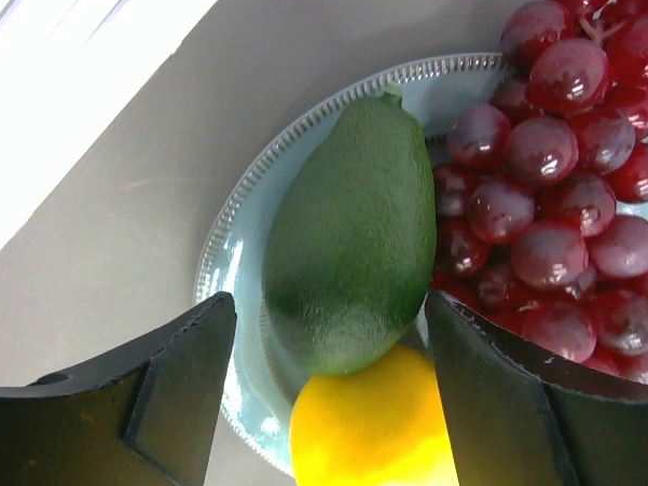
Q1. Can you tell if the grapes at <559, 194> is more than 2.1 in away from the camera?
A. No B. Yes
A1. B

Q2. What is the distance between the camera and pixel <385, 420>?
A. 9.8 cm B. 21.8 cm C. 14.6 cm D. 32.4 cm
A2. C

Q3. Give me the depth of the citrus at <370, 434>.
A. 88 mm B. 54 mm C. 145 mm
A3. C

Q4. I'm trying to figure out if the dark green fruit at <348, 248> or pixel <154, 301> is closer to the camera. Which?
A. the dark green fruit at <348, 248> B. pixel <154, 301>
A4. A

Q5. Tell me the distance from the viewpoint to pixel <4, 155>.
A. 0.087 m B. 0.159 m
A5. B

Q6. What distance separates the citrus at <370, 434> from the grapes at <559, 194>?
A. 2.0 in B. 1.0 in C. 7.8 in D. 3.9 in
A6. D

